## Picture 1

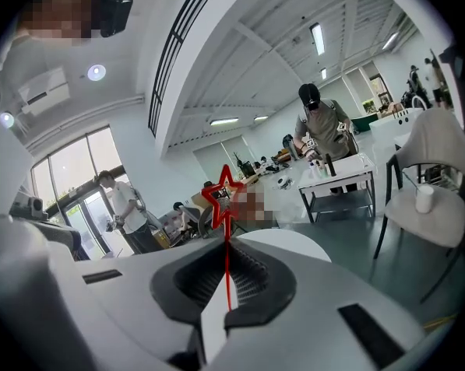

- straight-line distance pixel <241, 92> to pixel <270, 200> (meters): 2.91
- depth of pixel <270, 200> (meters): 2.83
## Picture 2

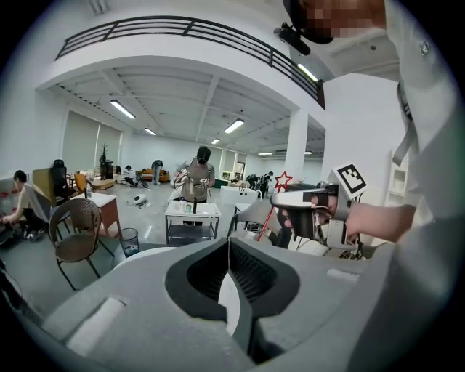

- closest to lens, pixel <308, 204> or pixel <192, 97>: pixel <308, 204>
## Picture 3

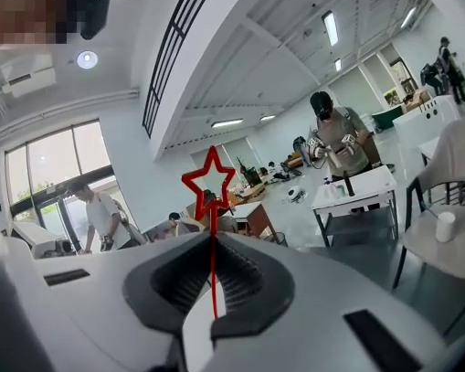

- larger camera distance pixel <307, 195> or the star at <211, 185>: star at <211, 185>
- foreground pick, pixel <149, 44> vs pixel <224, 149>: pixel <149, 44>
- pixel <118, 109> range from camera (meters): 2.90
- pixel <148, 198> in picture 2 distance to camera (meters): 3.08
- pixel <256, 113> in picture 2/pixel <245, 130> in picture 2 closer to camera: pixel <256, 113> in picture 2
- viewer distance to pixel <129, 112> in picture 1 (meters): 2.76
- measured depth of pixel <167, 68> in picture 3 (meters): 1.69
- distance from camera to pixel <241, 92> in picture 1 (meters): 2.54
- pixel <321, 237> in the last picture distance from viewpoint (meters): 1.69
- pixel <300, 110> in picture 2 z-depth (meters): 1.48
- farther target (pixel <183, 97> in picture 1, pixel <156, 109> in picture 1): pixel <156, 109> in picture 1
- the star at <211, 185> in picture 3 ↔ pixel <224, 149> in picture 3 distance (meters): 1.49
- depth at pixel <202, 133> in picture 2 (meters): 4.68
